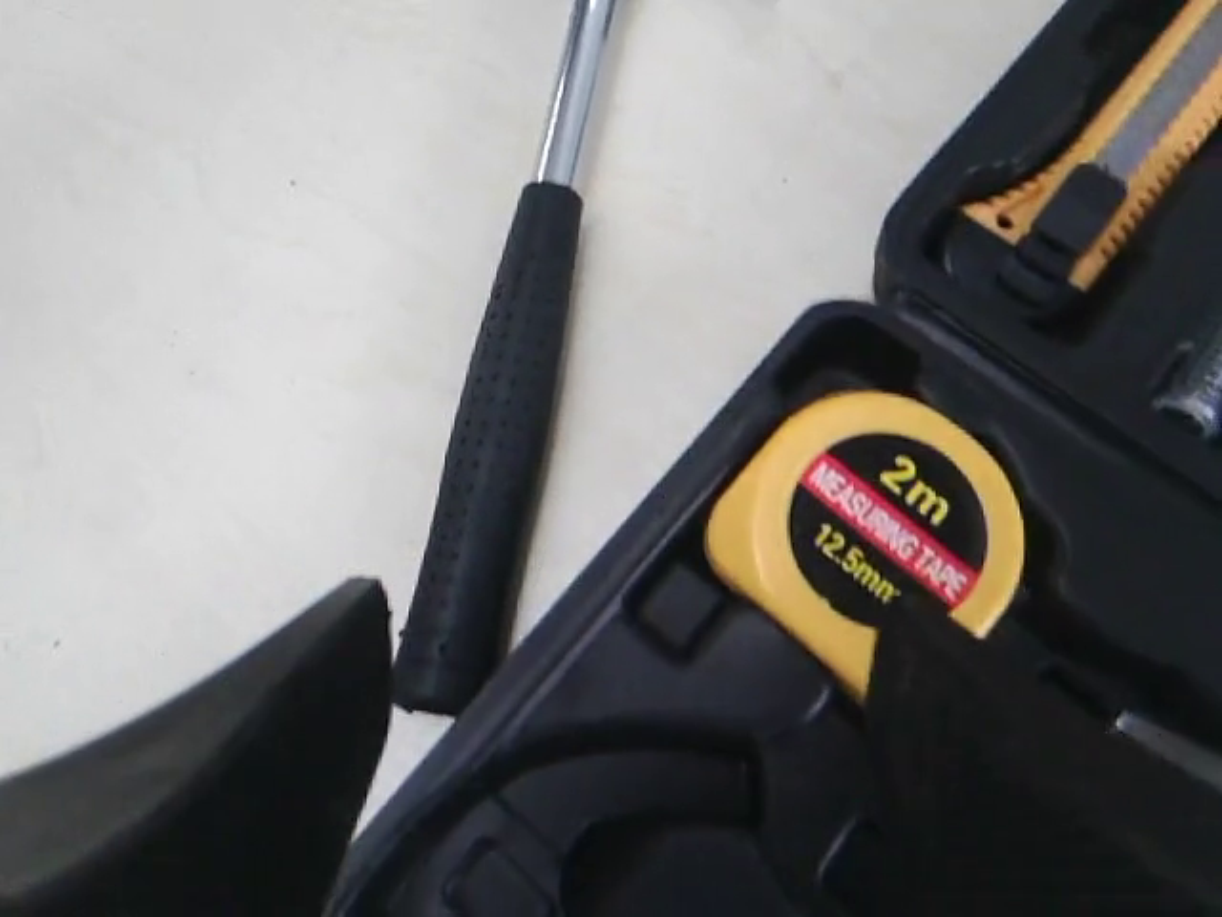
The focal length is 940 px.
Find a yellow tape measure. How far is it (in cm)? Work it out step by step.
Position in the image: (867, 518)
Edge pixels: (770, 441), (987, 632)
Size in the image = sqrt((987 - 770)^2 + (632 - 441)^2) = 289 px
Real size: about 5.6 cm
Depth = focal length * real size / size in the image = 940 * 5.6 / 289 = 18.2 cm
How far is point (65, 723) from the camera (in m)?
0.222
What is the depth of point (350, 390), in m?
0.243
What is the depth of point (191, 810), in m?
0.066
